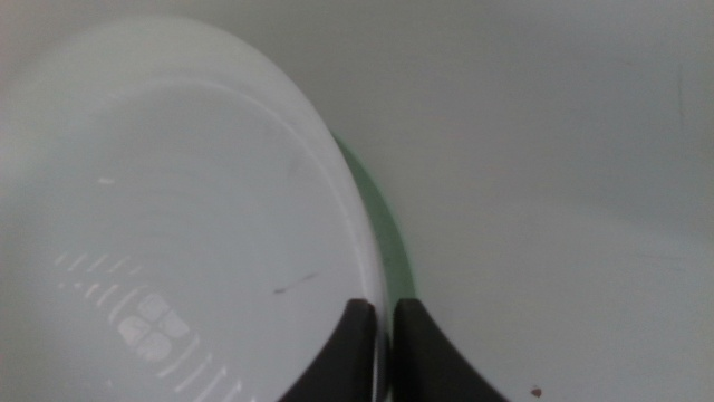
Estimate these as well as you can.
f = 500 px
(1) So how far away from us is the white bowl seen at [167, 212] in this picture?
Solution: Around 17.6 centimeters.
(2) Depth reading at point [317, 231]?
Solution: Around 16.3 centimeters.
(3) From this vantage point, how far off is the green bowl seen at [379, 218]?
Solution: Around 18.1 centimeters.
